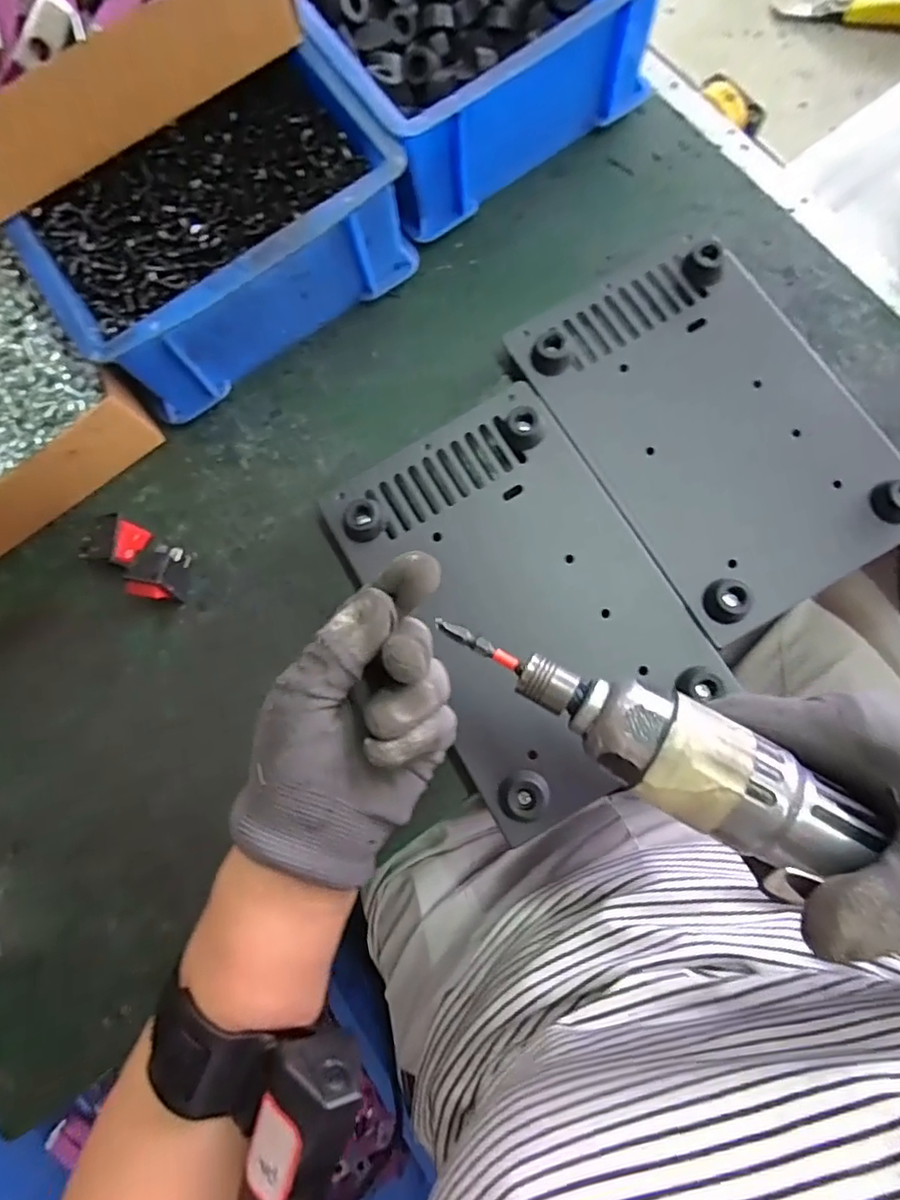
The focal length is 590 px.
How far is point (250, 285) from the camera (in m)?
0.329
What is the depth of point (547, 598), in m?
0.327
